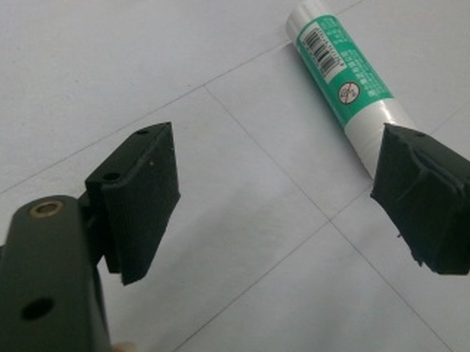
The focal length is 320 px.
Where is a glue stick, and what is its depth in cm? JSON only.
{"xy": [366, 107], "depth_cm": 13.3}
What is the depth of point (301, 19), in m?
0.160
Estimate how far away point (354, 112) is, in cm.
13.6
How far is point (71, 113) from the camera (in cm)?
15.0
